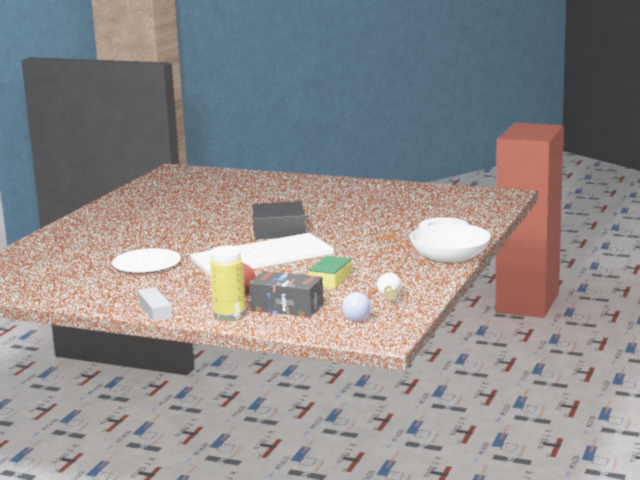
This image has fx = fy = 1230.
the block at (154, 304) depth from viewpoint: 8.1 feet
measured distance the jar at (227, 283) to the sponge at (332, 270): 0.9 feet
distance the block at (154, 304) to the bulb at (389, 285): 1.6 feet
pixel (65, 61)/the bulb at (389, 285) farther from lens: pixel (65, 61)
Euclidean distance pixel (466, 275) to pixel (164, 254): 2.3 feet
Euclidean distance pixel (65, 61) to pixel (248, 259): 4.3 feet
